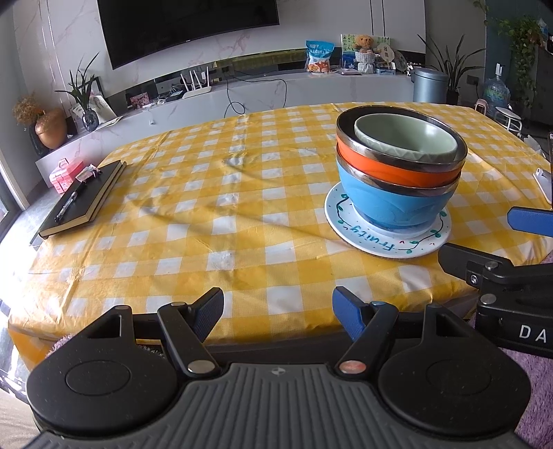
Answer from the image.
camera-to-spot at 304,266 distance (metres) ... 0.249
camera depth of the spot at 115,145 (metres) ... 1.548
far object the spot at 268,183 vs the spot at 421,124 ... spot at 268,183
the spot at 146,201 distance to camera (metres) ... 0.378
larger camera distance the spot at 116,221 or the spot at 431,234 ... spot at 116,221
